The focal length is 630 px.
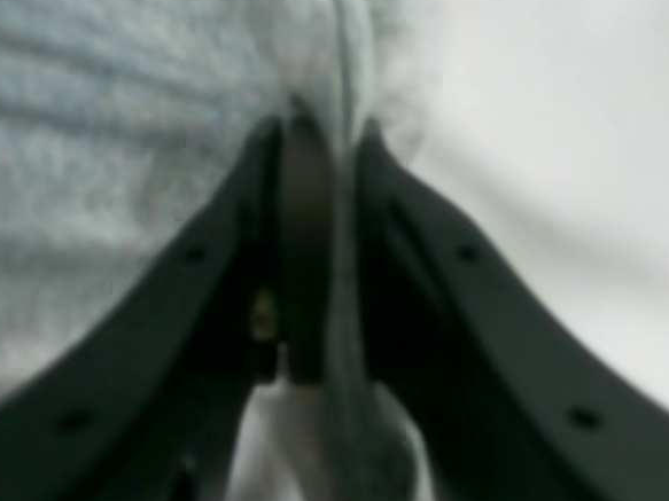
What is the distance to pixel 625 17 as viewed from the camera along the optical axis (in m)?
0.161

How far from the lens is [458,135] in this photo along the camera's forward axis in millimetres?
175

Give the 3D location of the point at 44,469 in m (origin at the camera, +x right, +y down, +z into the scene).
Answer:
(-0.024, 0.018, 0.053)

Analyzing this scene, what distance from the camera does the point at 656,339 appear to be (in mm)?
167

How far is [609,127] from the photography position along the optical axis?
0.165 m

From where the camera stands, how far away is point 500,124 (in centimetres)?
17.2

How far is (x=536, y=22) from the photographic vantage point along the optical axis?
167 mm

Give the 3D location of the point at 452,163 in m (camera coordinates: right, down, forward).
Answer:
(0.033, -0.025, 0.176)

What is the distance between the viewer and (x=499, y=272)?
8.2cm

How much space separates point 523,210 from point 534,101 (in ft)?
0.098

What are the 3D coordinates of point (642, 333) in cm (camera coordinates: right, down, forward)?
(8.1, 2.1, 16.7)

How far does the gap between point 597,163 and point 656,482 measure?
12.9 cm

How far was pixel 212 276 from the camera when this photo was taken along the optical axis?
3.18 inches

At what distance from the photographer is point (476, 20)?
6.74 inches
